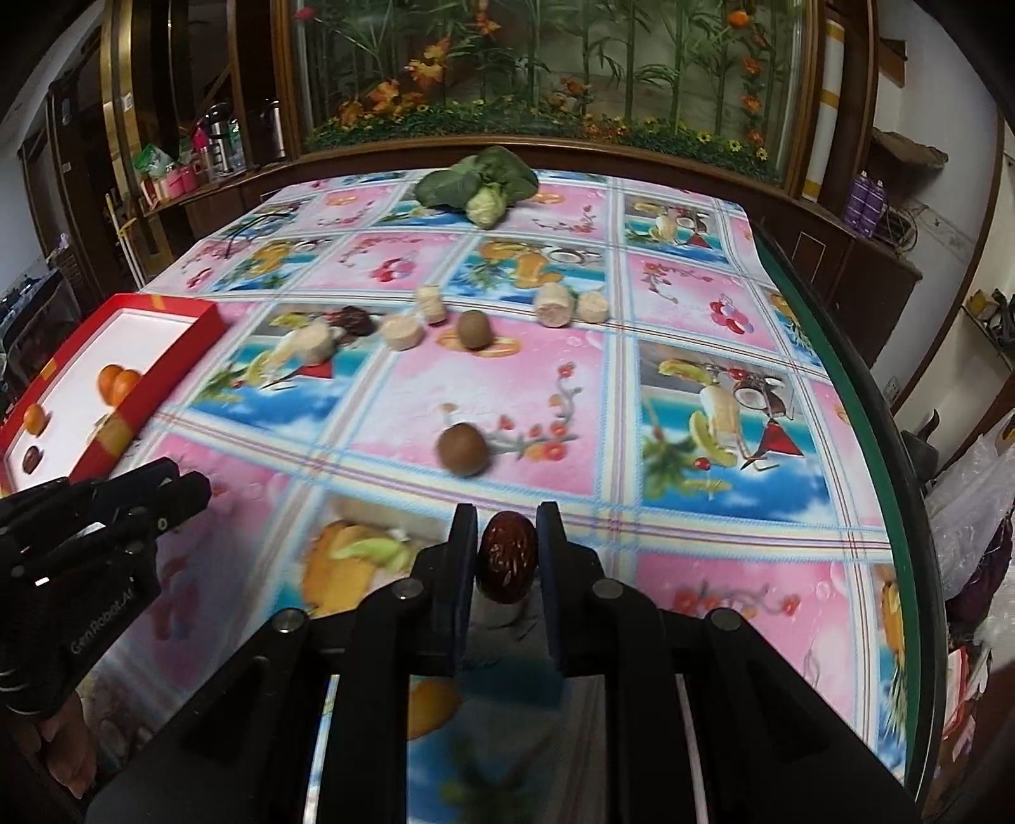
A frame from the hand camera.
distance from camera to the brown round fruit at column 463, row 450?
roughly 165 mm
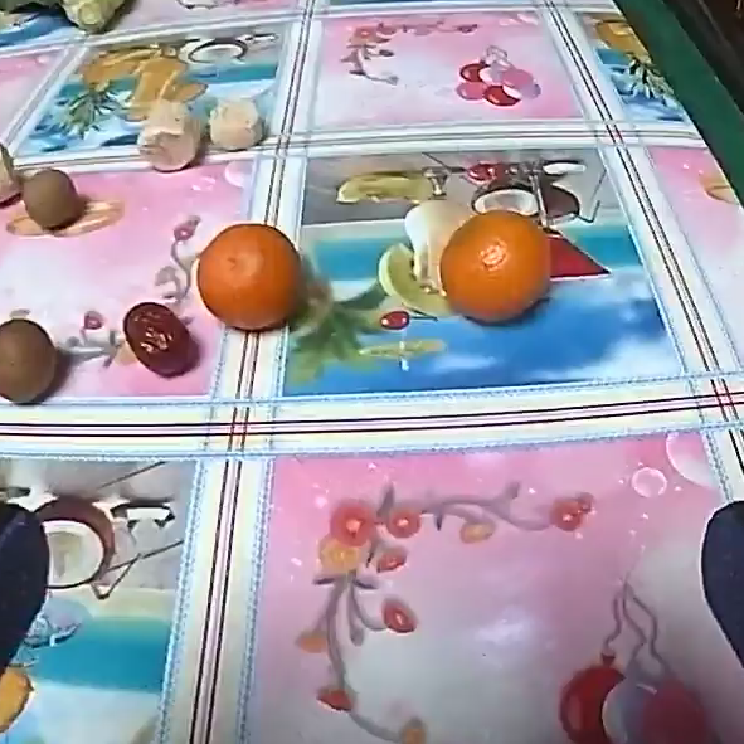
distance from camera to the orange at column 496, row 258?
roughly 231 mm
